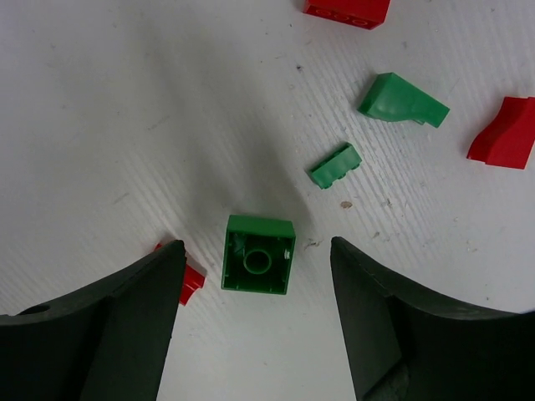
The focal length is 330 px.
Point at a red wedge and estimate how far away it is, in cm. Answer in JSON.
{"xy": [506, 133], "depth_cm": 14.8}
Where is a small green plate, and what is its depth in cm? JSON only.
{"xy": [334, 165], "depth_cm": 15.8}
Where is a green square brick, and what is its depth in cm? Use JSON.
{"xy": [257, 255], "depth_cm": 16.2}
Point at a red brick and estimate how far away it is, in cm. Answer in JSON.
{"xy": [191, 280], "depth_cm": 17.4}
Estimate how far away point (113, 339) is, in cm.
8.0
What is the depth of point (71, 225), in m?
0.170
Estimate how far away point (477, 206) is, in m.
0.174
